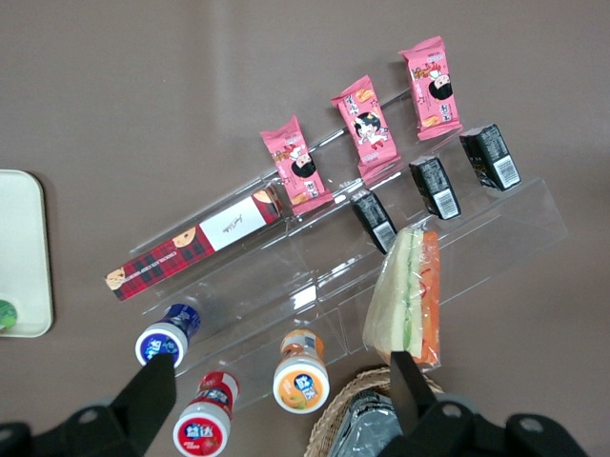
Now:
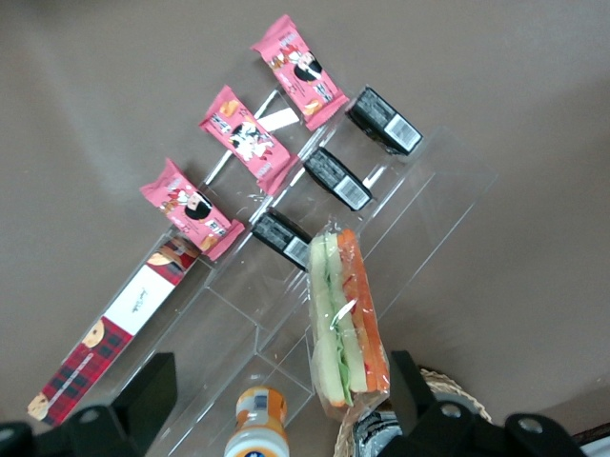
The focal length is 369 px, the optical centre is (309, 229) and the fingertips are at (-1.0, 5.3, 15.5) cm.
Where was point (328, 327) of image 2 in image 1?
[401, 300]
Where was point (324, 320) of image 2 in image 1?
[400, 294]
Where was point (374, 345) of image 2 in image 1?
[433, 327]
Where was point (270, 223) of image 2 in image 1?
[372, 202]
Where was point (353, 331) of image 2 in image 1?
[419, 310]
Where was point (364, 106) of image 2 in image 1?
[486, 138]
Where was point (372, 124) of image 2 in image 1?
[485, 155]
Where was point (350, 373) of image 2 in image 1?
[411, 341]
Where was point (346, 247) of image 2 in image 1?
[429, 245]
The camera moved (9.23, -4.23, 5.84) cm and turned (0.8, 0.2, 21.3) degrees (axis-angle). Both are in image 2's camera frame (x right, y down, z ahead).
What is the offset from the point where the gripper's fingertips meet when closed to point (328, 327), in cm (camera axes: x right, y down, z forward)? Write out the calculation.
In image 1: (401, 300)
Lens distortion: small
With the camera's turn undone = (401, 300) rotated by (-0.8, -0.2, -21.3) degrees = (420, 267)
Shift in x = 420 - 328 = 92 px
Pixels from centre = 420 - 309 = 111 px
Depth = (focal length × move right - pixels from centre × move ahead) / shift = (369 × 9.23 - 111 × 5.84) / 92 = (3405.87 - 648.24) / 92 = 2757.63 / 92 = 30.0 cm
Right of the camera = (x - centre x) × depth / focal length = (328 - 309) × 30.0 / 369 = 1.5 cm
Down from the camera = (y - centre y) × depth / focal length = (327 - 229) × 30.0 / 369 = 8.0 cm
Offset = (right, down, depth) - fingertips = (1.5, 8.0, 30.0) - (-1.0, 5.3, 15.5) = (2.5, 2.7, 14.5) cm
Would closing now pinch that exact spot? no
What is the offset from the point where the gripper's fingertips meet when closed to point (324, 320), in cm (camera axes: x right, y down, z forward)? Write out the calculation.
In image 1: (400, 294)
Lens distortion: small
With the camera's turn undone = (400, 294) rotated by (-0.8, -0.2, -21.3) degrees = (417, 262)
Shift in x = 417 - 324 = 93 px
Pixels from centre = 417 - 309 = 108 px
Depth = (focal length × move right - pixels from centre × move ahead) / shift = (369 × 9.23 - 108 × 5.84) / 93 = (3405.87 - 630.72) / 93 = 2775.15 / 93 = 29.8 cm
Right of the camera = (x - centre x) × depth / focal length = (324 - 309) × 29.8 / 369 = 1.2 cm
Down from the camera = (y - centre y) × depth / focal length = (320 - 229) × 29.8 / 369 = 7.3 cm
Offset = (right, down, depth) - fingertips = (1.2, 7.3, 29.8) - (-1.0, 5.3, 15.5) = (2.2, 2.0, 14.3) cm
Would closing now pinch that exact spot? no
